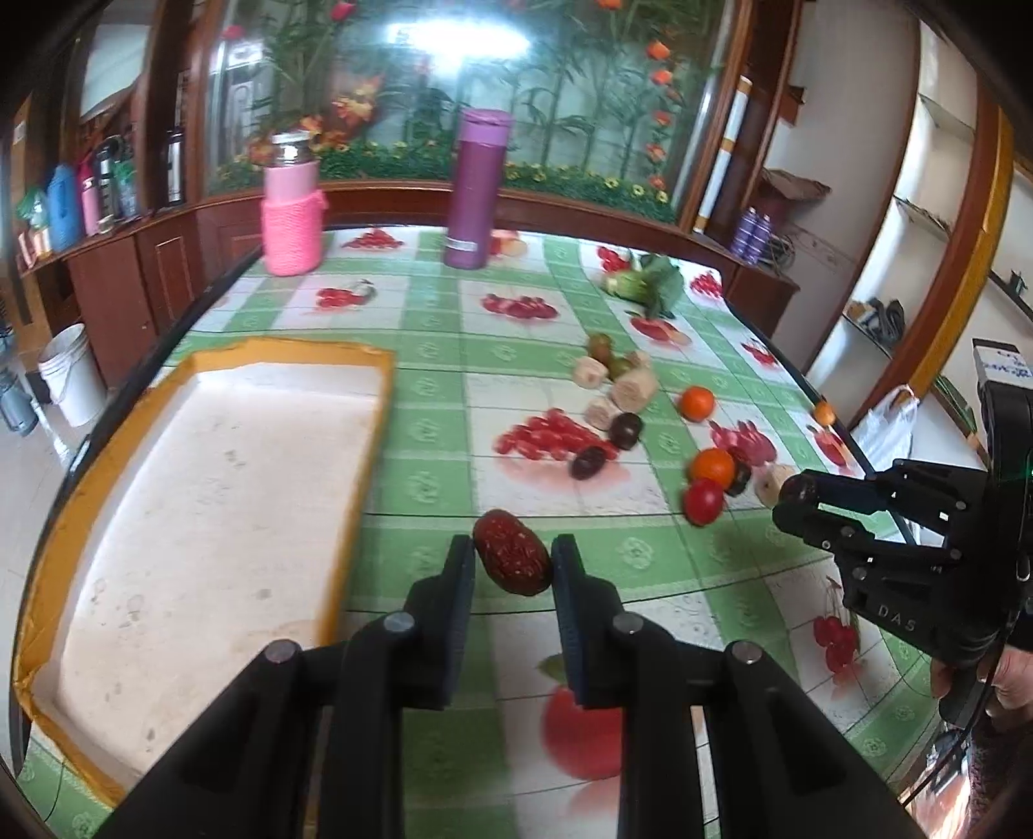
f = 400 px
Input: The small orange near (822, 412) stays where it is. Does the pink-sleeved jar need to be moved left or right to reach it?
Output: right
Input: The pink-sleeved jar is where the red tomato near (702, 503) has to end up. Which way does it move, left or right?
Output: left
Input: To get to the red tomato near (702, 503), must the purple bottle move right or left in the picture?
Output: right
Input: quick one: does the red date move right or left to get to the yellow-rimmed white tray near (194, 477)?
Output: left
